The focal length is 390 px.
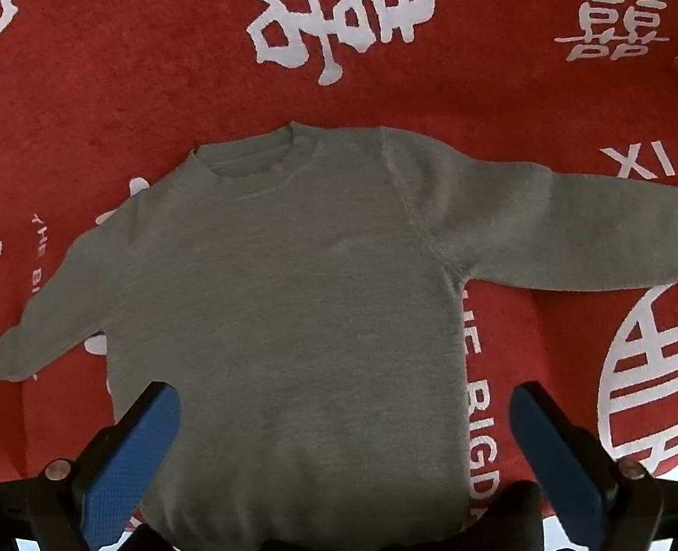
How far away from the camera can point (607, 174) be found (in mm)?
371

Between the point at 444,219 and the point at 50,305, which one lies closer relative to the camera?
the point at 444,219

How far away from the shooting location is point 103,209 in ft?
1.74

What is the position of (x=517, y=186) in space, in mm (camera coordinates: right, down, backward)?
(194, -97, -389)

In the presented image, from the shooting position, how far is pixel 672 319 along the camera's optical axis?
0.31 meters

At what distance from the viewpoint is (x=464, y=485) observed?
33.8 centimetres

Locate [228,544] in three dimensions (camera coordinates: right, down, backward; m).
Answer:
(-0.133, 0.323, -0.378)

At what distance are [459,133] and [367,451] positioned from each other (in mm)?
370

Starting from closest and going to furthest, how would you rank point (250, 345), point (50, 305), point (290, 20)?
point (290, 20) → point (250, 345) → point (50, 305)

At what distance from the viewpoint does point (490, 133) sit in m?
0.43

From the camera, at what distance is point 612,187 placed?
364 mm

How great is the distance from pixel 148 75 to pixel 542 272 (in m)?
0.48

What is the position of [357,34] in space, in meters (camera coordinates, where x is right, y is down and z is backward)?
(0.018, -0.244, -0.345)

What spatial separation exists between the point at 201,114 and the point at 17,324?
534mm

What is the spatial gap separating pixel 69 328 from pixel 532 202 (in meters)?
0.64

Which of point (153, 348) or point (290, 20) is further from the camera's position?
point (153, 348)

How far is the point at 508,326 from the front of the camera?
0.37 m

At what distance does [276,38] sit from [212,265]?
0.26 meters

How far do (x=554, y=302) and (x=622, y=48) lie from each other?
1.162 feet

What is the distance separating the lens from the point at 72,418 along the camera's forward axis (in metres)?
0.45

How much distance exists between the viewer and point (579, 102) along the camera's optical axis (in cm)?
39.9

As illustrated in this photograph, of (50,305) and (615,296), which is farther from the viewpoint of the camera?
(50,305)

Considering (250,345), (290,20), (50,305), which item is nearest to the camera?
(290,20)
